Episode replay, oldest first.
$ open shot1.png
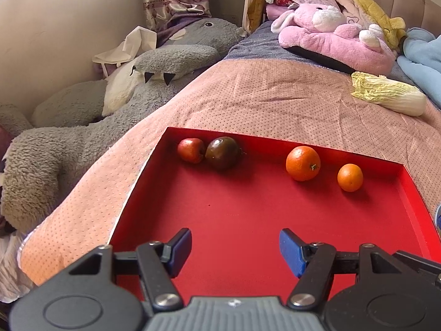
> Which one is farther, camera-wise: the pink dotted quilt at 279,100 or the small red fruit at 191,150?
My answer is the pink dotted quilt.
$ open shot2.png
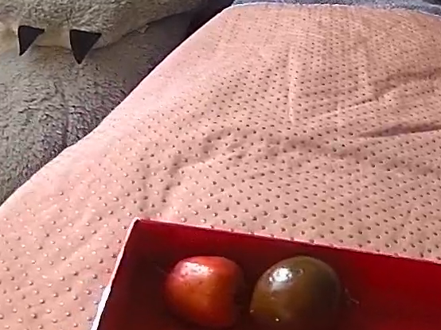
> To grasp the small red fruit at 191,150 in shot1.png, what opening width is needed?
I'd say 0.032 metres.
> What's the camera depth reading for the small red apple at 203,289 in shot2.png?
The small red apple at 203,289 in shot2.png sits about 0.231 metres away.
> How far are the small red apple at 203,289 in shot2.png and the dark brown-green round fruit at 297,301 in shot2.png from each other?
Somewhere around 0.037 metres.
